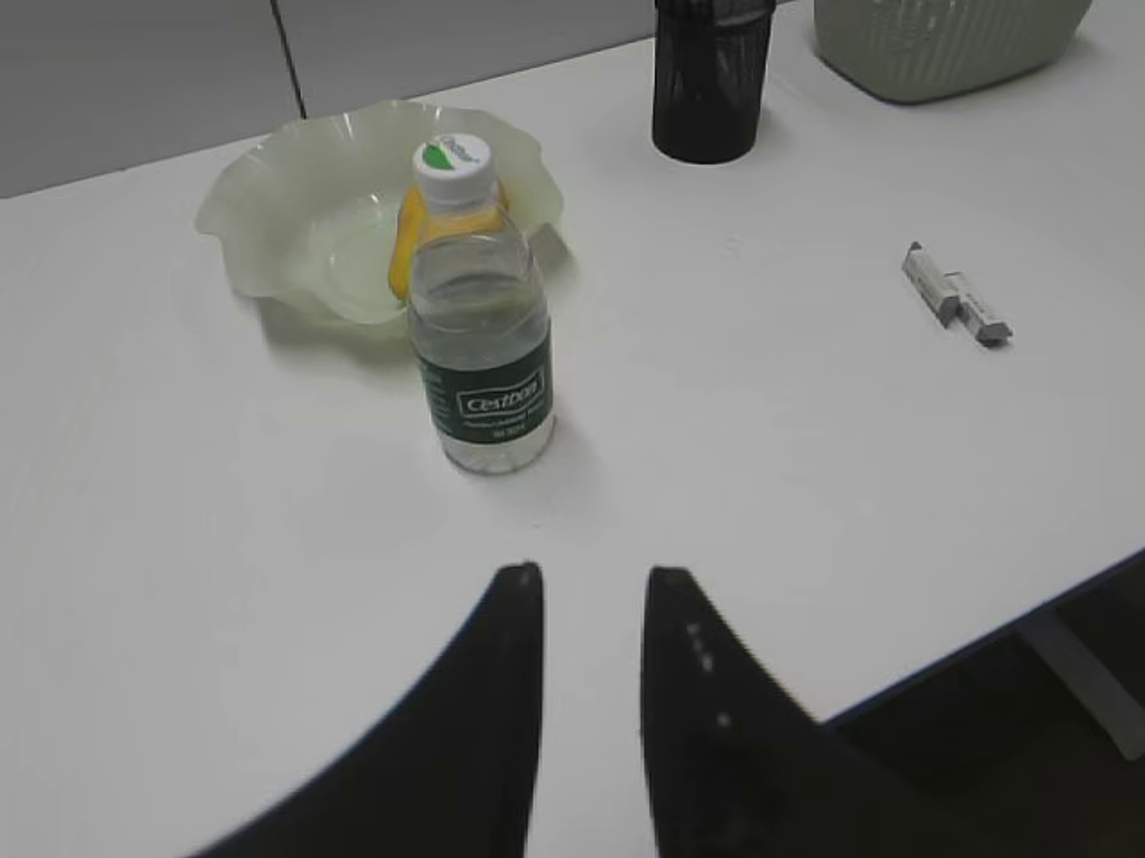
Judging by the image, how wide do you think the bottle is? Roughly is fine.
59 mm
Tell me the distance from the viewpoint to the bottle. Roughly is fine.
370 mm
